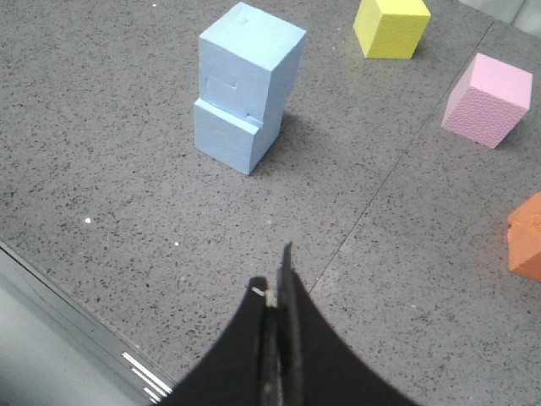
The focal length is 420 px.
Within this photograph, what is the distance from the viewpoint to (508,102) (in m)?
0.406

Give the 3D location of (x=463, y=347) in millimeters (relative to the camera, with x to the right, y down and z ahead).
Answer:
(150, 118, 322)

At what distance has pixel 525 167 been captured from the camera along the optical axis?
1.445 ft

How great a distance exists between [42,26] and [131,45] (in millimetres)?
99

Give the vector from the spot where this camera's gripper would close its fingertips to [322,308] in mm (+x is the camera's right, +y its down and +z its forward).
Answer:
(39, 57, 207)

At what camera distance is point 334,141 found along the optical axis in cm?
42.5

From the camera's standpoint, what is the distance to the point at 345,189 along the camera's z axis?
0.392 metres

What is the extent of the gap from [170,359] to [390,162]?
0.272 metres

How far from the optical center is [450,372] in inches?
12.17

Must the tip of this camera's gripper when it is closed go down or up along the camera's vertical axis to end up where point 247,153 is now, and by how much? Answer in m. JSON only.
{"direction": "up", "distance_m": 0.066}

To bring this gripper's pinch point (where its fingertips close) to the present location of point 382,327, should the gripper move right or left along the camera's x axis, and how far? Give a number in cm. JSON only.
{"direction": "right", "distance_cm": 8.5}

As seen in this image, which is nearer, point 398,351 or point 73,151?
point 398,351

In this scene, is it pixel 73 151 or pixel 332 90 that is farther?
pixel 332 90

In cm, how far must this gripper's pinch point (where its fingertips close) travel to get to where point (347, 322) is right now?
22.2

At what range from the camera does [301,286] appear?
0.105 metres

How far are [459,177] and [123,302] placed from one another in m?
0.333

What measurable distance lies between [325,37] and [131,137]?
0.915 feet

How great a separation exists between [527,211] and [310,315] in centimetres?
35.7

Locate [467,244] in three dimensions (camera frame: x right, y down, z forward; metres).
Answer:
(0.178, 0.046, 0.376)

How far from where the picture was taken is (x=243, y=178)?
0.384 metres

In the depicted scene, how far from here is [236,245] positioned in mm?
344

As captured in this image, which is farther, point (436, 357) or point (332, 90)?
point (332, 90)

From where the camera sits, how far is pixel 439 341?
1.055 ft

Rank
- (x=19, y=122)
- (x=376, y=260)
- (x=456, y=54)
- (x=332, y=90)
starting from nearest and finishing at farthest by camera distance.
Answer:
(x=376, y=260) → (x=19, y=122) → (x=332, y=90) → (x=456, y=54)

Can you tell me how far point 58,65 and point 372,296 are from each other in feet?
1.247

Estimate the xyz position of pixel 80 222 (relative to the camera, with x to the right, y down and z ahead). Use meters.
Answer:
(-0.151, 0.024, 0.337)

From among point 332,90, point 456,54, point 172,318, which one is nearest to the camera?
point 172,318
